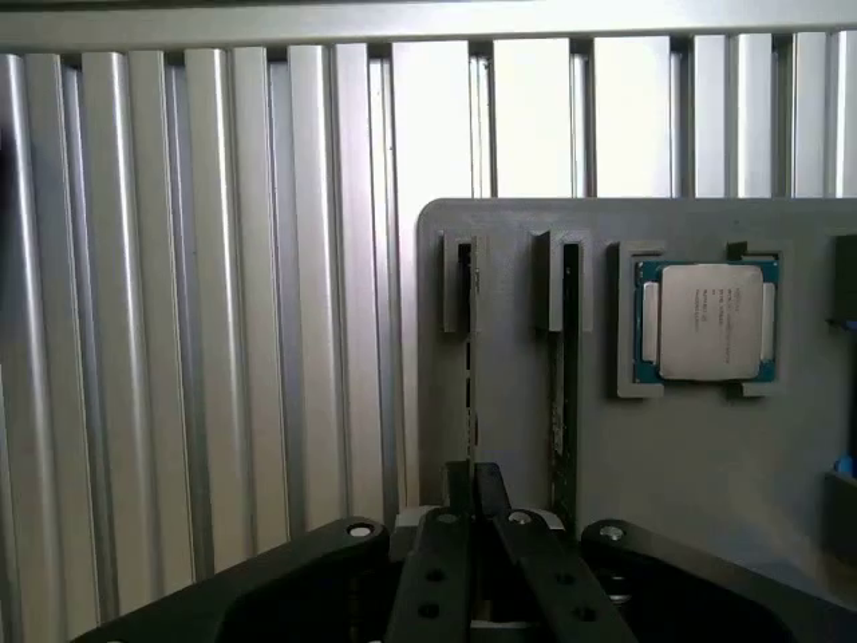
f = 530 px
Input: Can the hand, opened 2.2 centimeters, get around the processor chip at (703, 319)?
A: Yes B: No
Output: B
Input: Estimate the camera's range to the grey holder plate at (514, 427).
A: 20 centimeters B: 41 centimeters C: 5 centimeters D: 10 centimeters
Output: A
